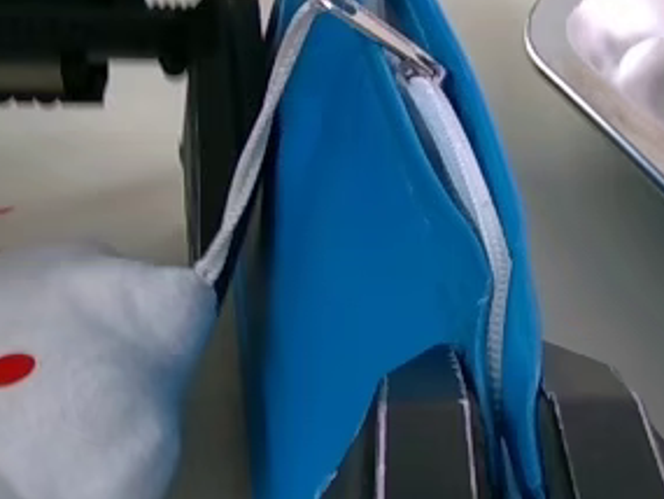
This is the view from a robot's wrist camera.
which of the point at [255, 8] and the point at [241, 127] does the camera see from farther away point at [255, 8]
Is it the case that the point at [145, 36] is closer to the camera than the point at [201, 241]? Answer yes or no. no
please estimate depth for the point at [413, 432]
[inches] 2.8
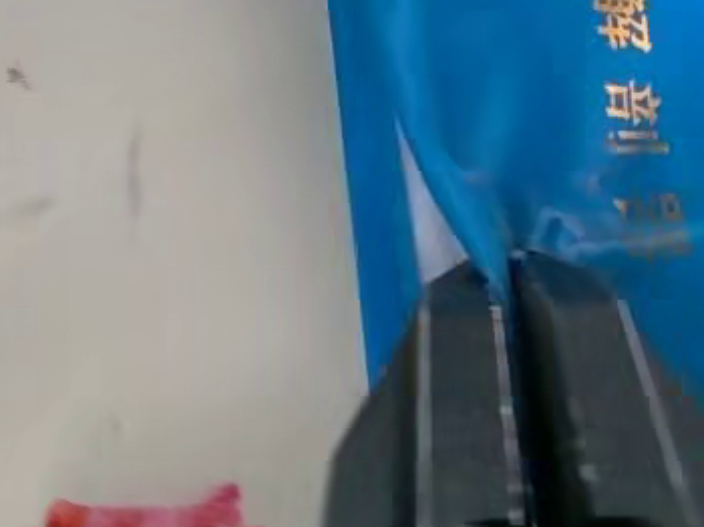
please estimate depth for the point at [29, 192]
[inches] 4.0
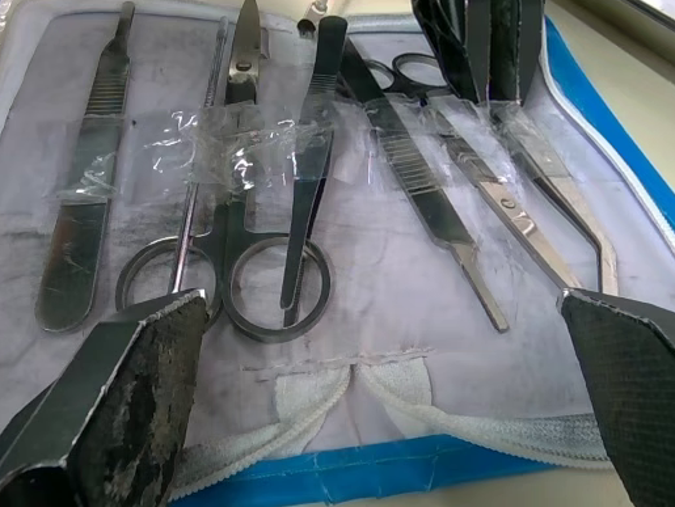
please estimate depth for the instruments @ [307, 172]
[inches] 4.9
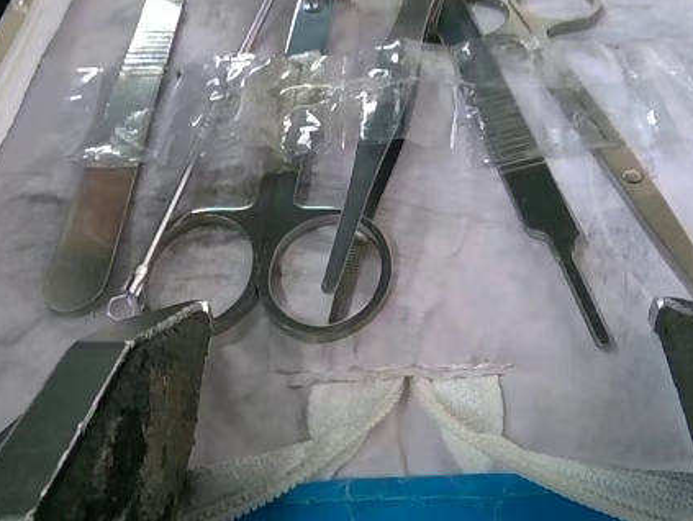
please estimate depth for the flat scalpel handle @ [118, 130]
[inches] 5.3
